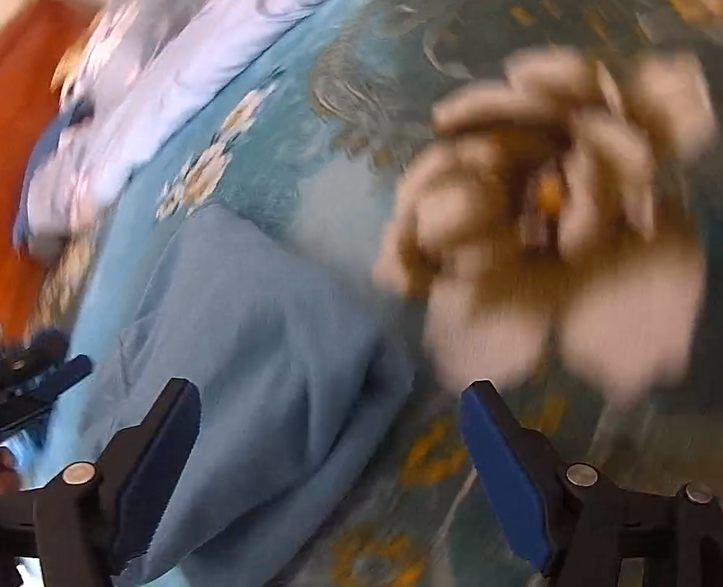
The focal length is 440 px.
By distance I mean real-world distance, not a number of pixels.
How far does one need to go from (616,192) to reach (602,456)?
0.09 m

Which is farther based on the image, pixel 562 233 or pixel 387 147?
pixel 387 147

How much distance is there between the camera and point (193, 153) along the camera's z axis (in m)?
0.51

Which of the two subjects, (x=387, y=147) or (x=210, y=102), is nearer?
(x=387, y=147)

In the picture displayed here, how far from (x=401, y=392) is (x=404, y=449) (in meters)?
0.02

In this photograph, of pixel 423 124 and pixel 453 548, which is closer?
pixel 453 548

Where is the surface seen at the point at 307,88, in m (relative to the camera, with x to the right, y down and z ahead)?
(-0.045, -0.176, 0.351)

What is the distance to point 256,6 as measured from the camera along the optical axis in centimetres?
45.4

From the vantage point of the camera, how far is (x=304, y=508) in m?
0.16

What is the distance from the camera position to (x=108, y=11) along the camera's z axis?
957mm

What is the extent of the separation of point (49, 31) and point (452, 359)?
178.5cm

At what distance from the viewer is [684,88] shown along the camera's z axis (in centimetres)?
12.7

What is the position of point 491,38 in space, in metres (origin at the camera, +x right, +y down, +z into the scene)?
(0.078, -0.144, 0.217)

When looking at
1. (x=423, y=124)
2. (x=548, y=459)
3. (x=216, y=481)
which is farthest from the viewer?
(x=423, y=124)

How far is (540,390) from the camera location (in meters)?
0.13

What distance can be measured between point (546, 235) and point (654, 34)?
0.378 feet

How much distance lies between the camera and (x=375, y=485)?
0.520 ft

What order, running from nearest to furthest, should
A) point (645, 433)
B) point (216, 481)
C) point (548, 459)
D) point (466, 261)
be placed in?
point (548, 459), point (645, 433), point (216, 481), point (466, 261)

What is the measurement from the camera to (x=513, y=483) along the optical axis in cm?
8.1

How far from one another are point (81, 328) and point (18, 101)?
101.6cm

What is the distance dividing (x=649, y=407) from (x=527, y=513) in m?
0.06

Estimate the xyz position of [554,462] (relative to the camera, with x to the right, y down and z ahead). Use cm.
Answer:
(4.0, 3.5, 8.1)

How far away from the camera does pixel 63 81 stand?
1.02 metres
